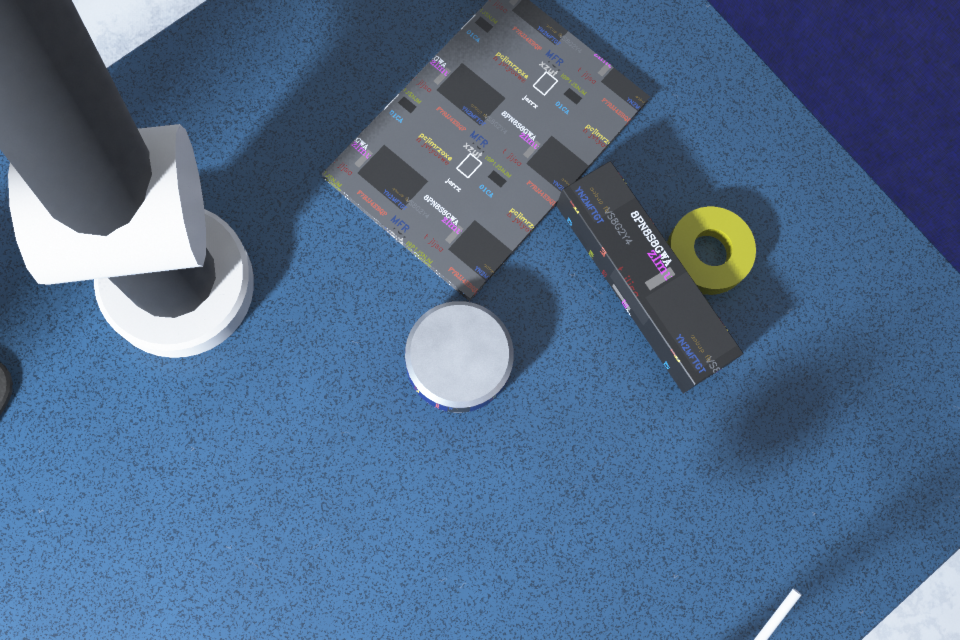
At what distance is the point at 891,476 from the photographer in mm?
895

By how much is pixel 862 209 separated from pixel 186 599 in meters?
0.637

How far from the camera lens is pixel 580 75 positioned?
3.123 feet

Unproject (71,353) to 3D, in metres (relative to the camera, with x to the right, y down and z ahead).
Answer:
(-0.325, 0.027, 0.886)

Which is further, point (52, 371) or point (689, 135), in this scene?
point (689, 135)

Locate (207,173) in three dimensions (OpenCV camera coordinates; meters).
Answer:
(-0.227, -0.122, 0.926)

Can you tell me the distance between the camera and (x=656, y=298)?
34.50 inches

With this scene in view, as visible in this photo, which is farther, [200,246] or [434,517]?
[434,517]

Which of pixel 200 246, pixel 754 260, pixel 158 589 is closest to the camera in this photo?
pixel 200 246

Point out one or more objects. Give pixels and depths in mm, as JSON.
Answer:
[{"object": "can", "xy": [459, 356], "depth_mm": 865}]

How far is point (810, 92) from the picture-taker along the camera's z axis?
5.138ft

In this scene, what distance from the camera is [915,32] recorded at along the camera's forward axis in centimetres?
130.8

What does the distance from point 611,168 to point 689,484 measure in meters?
0.261

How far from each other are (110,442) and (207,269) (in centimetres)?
16.1

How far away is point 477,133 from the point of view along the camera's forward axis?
3.068 feet

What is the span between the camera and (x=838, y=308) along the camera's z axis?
3.037 ft

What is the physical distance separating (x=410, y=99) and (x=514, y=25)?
11.3cm

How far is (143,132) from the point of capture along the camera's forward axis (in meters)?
0.691
